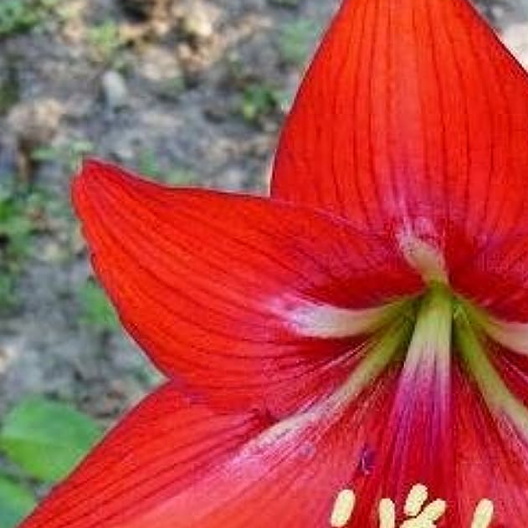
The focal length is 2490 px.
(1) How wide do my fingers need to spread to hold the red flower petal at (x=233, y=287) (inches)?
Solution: Approximately 1.5 inches.
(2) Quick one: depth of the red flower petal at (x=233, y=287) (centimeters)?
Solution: Approximately 46.0 centimeters.
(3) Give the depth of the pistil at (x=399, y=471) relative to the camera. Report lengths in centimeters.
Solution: Approximately 48.6 centimeters.
